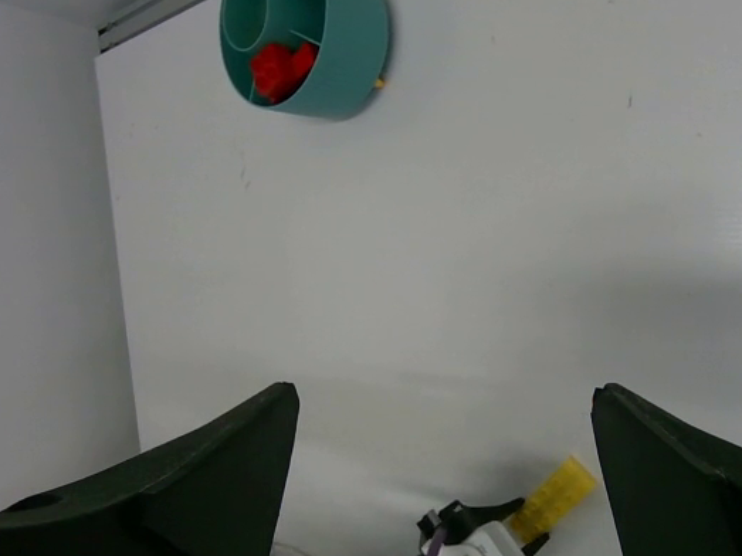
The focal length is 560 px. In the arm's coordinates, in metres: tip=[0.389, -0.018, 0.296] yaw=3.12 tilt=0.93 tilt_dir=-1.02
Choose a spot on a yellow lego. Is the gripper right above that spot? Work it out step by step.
Yellow lego: pixel (572, 482)
Where the gripper would land: (699, 299)
Error right in the picture ≈ -0.095 m
Error up in the picture ≈ -0.162 m
Picture right, in the arm's axes = (cos(yaw), sin(yaw)) = (cos(3.12), sin(3.12)) = (-1.000, 0.022)
Picture up, in the arm's axes = (-sin(yaw), cos(yaw)) = (-0.022, -1.000)
Move = error right × picture right + error up × picture up = -0.095 × (-1.000, 0.022) + (-0.162) × (-0.022, -1.000) = (0.099, 0.160) m
Goal = tip + move = (0.389, -0.018) + (0.099, 0.160) = (0.488, 0.142) m
Length of the move = √(0.099² + 0.160²) = 0.188 m
Lined up (within 0.02 m)? 0.188 ≥ 0.02, so no
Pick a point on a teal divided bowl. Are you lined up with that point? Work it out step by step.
Teal divided bowl: pixel (328, 6)
Where the gripper would land: (699, 299)
Error right in the picture ≈ -0.266 m
Error up in the picture ≈ 0.230 m
Picture right, in the arm's axes = (cos(yaw), sin(yaw)) = (cos(3.12), sin(3.12)) = (-1.000, 0.022)
Picture up, in the arm's axes = (-sin(yaw), cos(yaw)) = (-0.022, -1.000)
Move = error right × picture right + error up × picture up = -0.266 × (-1.000, 0.022) + 0.230 × (-0.022, -1.000) = (0.261, -0.236) m
Goal = tip + move = (0.389, -0.018) + (0.261, -0.236) = (0.650, -0.254) m
Length of the move = √(0.261² + (-0.236)²) = 0.352 m
Lined up (within 0.02 m)? 0.352 ≥ 0.02, so no
